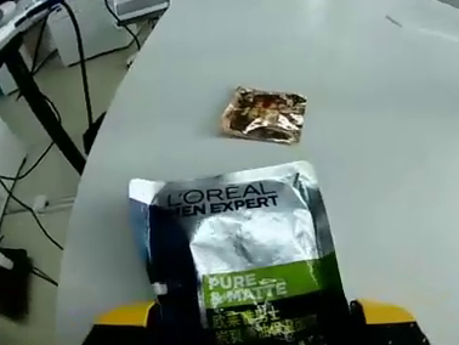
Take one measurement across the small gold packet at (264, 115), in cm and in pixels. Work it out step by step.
True span ≈ 6.5 cm
Endpoints: (223, 111), (304, 120)
Span in pixels = √((304 - 223)² + (120 - 111)²) = 81 px
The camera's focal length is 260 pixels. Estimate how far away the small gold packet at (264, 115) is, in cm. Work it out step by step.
Depth = focal length · true span / span in pixels = 260 · 6.5 / 81 = 20.9 cm
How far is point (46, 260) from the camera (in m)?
0.863
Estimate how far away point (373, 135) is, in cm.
18.8
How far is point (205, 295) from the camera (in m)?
0.120
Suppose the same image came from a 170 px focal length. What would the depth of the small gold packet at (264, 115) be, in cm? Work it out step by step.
Depth = focal length · true span / span in pixels = 170 · 6.5 / 81 = 13.6 cm
